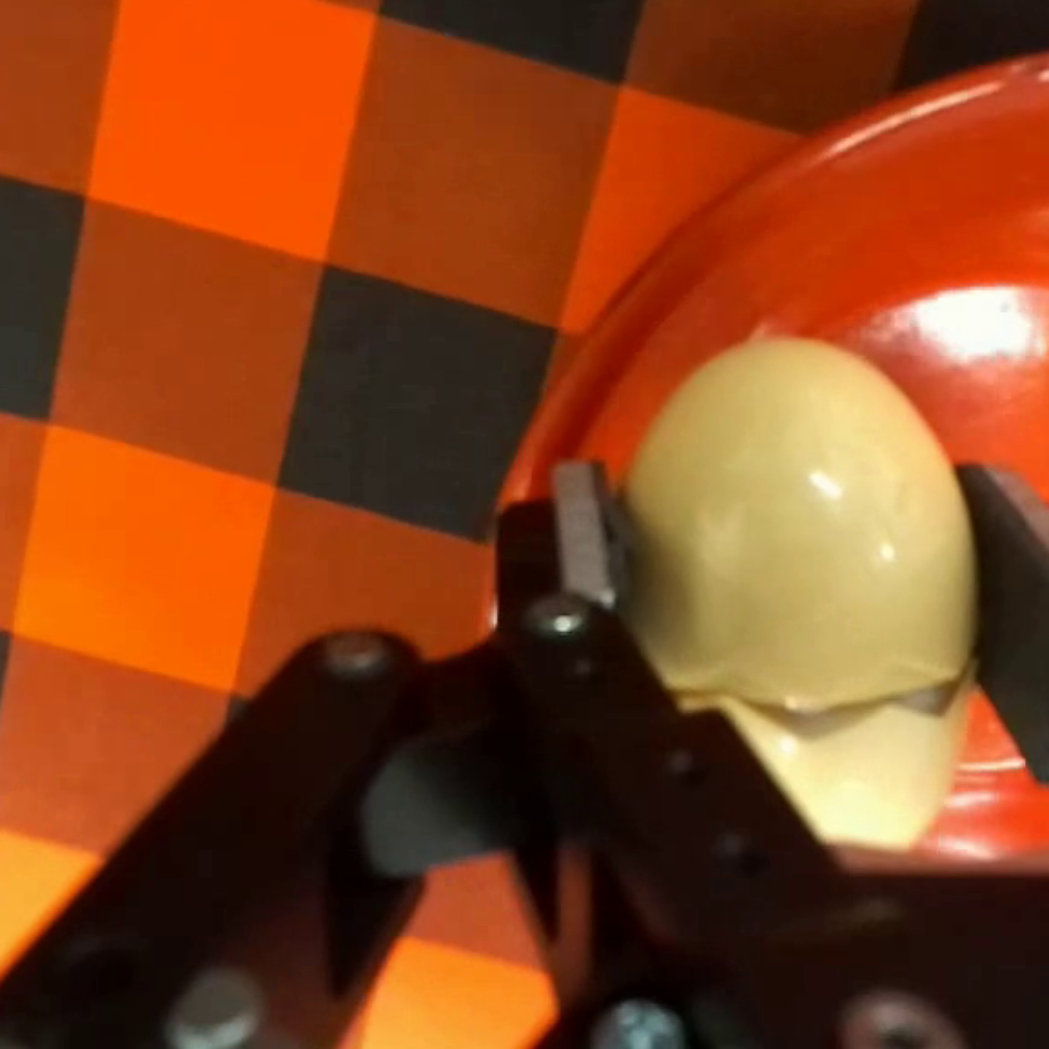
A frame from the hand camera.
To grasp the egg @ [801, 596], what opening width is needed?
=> 3.8 centimetres
